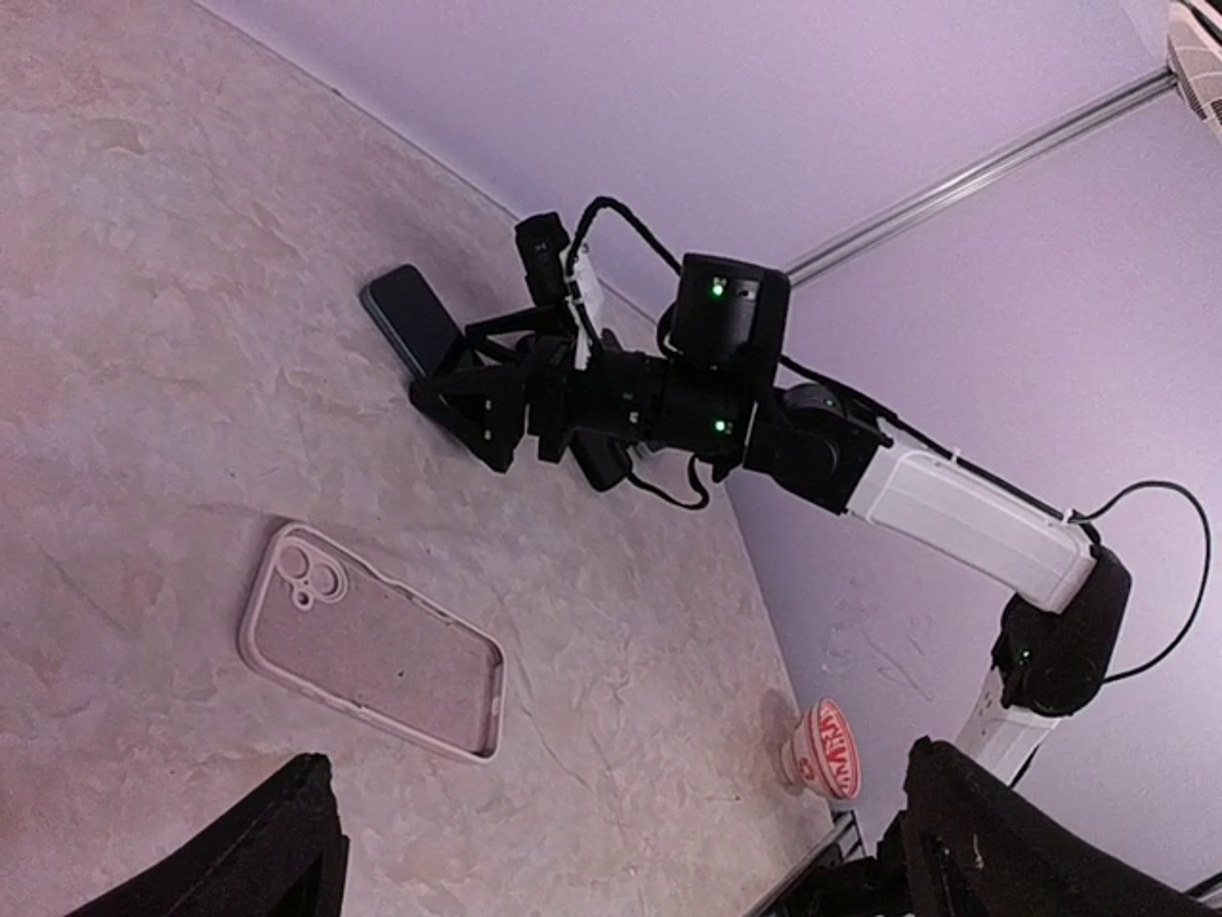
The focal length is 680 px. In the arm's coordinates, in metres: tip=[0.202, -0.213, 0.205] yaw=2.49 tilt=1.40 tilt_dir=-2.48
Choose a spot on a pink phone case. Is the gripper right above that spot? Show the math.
Pink phone case: pixel (346, 635)
Where the gripper would land: (161, 846)
Gap right in the picture: about 0.057 m
Gap up in the picture: about 0.125 m
Picture right, in the arm's axes = (cos(yaw), sin(yaw)) = (cos(2.49), sin(2.49)) = (-0.795, 0.606)
Picture up, in the arm's axes = (-sin(yaw), cos(yaw)) = (-0.606, -0.795)
Move = gap right * picture right + gap up * picture up = 0.057 * (-0.795, 0.606) + 0.125 * (-0.606, -0.795) = (-0.121, -0.065) m
Target = tip + move = (0.202, -0.213) + (-0.121, -0.065) = (0.081, -0.278) m
Length of the move = sqrt((-0.121)^2 + (-0.065)^2) = 0.137 m
Lined up (within 0.02 m)? 0.137 >= 0.02, so no
